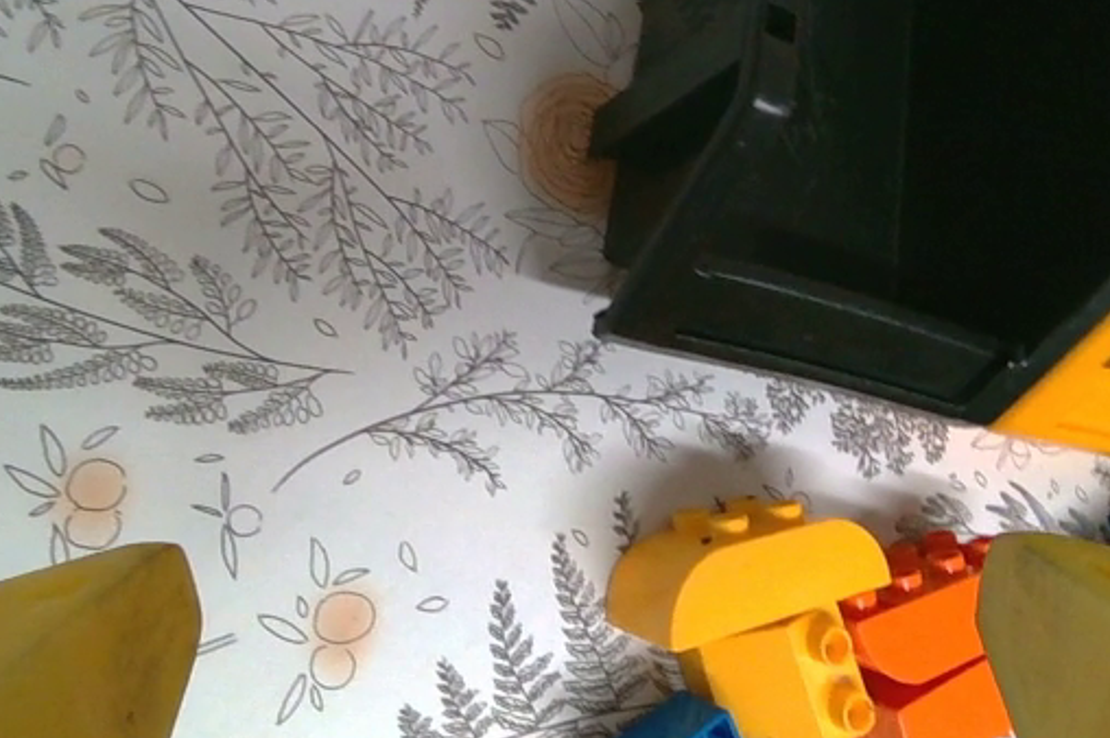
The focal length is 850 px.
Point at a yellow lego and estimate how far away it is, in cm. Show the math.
Pixel: (735, 590)
Opposite edges: (675, 514), (868, 701)
Apparent size = √((868 - 675)² + (701 - 514)²) = 269 px
Real size ≈ 6.1 cm
Depth = focal length · real size / apparent size = 850 · 6.1 / 269 = 19.3 cm
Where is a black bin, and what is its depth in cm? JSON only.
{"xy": [881, 134], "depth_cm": 27.3}
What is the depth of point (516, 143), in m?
0.22
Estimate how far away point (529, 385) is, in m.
0.21
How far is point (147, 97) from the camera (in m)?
0.18
